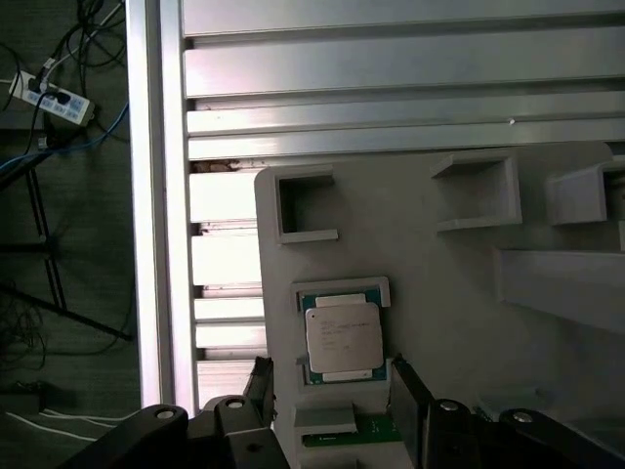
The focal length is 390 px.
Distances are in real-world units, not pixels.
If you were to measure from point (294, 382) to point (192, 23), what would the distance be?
0.235 meters

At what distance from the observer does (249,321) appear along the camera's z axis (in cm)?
24.6

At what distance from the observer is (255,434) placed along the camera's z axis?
3.48 inches

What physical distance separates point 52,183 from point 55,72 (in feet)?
1.044

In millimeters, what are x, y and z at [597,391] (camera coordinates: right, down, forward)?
(172, 90, 230)

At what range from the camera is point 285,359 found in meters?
0.236

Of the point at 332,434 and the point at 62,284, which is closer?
the point at 332,434

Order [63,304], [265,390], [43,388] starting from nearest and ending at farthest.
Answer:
1. [265,390]
2. [63,304]
3. [43,388]

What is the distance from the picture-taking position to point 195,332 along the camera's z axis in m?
0.247

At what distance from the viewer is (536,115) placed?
0.238 m

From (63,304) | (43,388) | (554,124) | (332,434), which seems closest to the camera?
(332,434)

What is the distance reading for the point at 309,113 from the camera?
24.4 centimetres

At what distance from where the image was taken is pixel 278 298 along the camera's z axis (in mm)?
237

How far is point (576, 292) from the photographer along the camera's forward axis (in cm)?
16.0

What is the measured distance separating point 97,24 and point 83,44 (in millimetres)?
69

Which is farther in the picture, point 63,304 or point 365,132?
point 63,304

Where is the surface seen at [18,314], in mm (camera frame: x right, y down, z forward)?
(-853, 211, 1115)

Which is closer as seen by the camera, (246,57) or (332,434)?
(332,434)

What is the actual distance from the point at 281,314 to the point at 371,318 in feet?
0.179

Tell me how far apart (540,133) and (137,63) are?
25.8cm

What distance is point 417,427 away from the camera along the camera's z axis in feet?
0.361

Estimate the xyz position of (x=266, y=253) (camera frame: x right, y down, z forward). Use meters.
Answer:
(-0.027, 0.007, 0.238)

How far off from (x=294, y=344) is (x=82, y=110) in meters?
1.140
